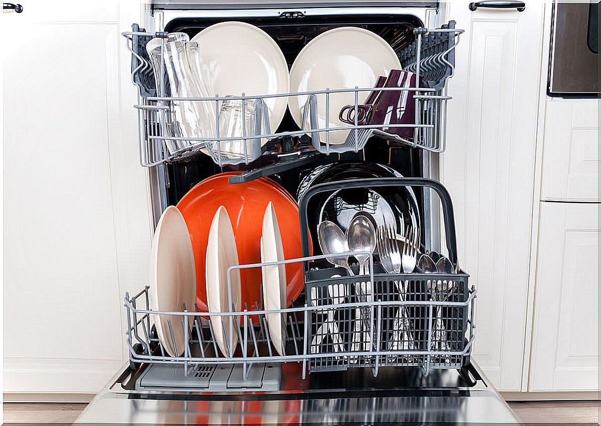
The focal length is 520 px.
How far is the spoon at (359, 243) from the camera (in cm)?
89.9
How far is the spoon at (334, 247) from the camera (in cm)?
91.0
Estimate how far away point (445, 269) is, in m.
0.751
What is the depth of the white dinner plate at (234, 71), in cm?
93.8
